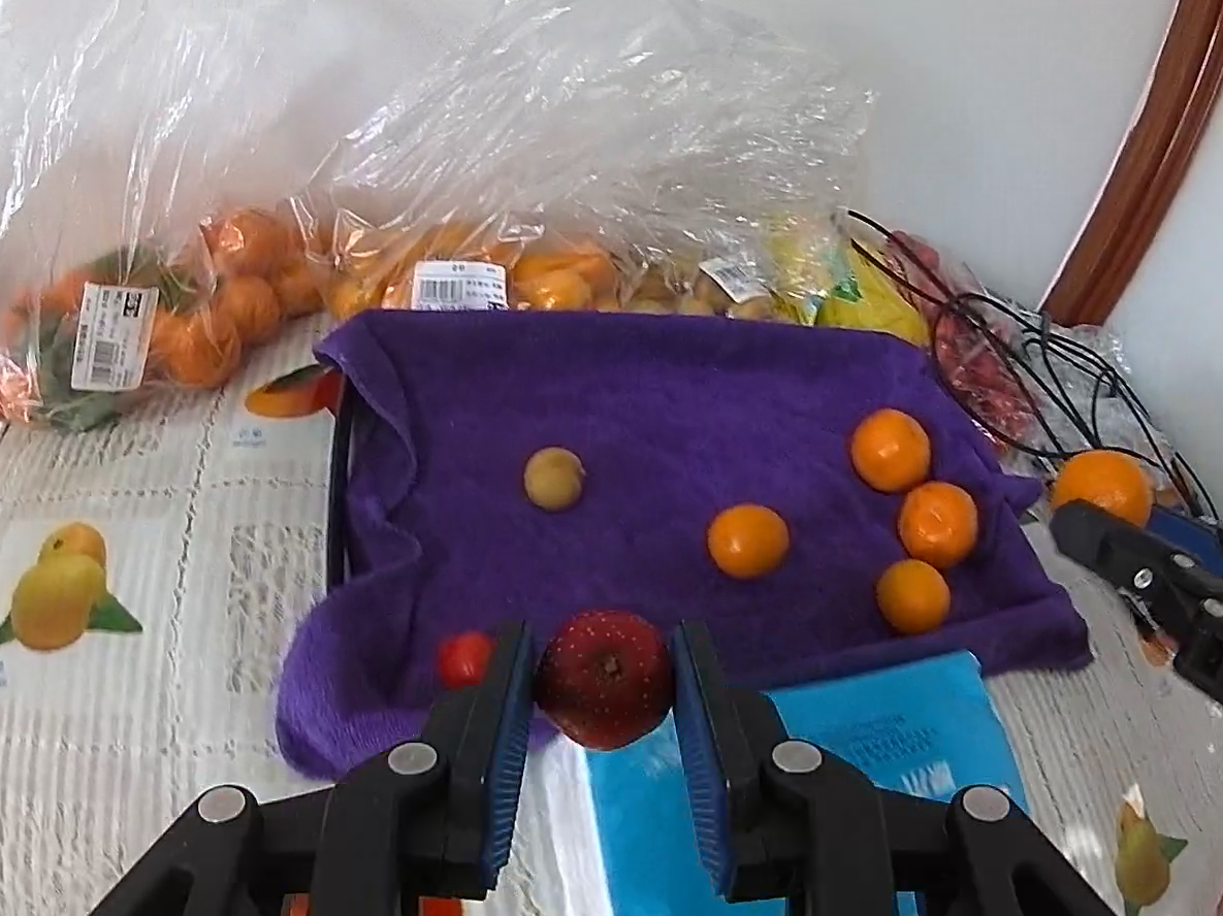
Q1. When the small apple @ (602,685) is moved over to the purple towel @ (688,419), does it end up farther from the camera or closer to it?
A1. Farther.

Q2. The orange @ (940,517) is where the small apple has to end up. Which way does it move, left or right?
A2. Right.

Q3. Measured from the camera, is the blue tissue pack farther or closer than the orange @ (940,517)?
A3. Closer.

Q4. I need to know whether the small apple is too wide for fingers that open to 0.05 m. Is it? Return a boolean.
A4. False

